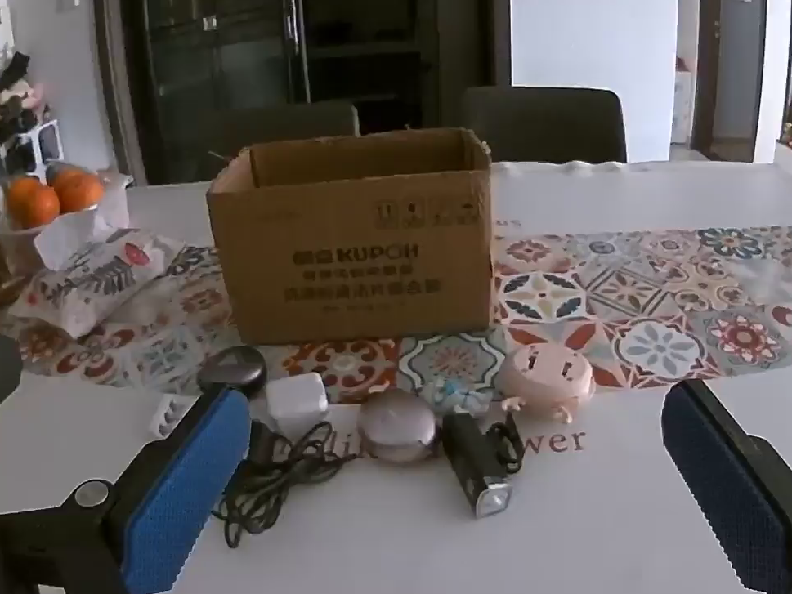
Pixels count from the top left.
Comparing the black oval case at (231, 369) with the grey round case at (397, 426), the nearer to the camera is the grey round case.
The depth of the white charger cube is 336 mm.
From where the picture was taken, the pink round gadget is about 342 mm away.
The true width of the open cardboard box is 226 mm.
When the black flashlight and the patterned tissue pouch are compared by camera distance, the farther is the patterned tissue pouch.
